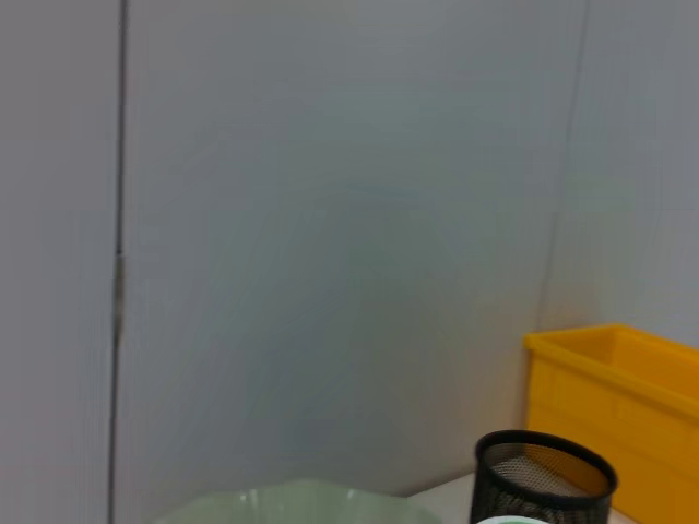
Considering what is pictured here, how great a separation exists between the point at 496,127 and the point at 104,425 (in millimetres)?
354

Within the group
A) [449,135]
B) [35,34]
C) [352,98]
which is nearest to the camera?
[35,34]

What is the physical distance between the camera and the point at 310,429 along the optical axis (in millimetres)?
470

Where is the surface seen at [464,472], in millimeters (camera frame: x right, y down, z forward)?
(109, 184, 594)

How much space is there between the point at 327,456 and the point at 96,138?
276mm

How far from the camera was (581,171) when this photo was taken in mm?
614

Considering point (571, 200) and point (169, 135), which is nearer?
point (169, 135)

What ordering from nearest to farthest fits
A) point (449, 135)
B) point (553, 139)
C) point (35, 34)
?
point (35, 34)
point (449, 135)
point (553, 139)

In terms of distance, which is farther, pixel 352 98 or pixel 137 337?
pixel 352 98

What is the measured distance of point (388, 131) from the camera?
1.486ft

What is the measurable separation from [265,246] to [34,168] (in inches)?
5.48

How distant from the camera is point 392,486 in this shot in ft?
1.764

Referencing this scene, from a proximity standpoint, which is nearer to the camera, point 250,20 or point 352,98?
point 250,20

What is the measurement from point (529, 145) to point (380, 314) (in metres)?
0.198

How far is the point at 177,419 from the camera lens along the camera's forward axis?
403mm

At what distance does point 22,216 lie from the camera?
1.063 ft

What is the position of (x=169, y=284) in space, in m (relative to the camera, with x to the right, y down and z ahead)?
(-0.098, 0.011, 0.380)

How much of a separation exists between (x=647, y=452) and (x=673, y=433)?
31 mm

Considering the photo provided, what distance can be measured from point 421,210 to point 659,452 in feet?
0.856

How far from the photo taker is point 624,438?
0.538m

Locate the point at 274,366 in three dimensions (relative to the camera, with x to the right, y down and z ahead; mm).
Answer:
(-44, 67, 438)

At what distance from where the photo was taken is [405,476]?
21.48 inches

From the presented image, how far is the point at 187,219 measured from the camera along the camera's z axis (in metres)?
0.377
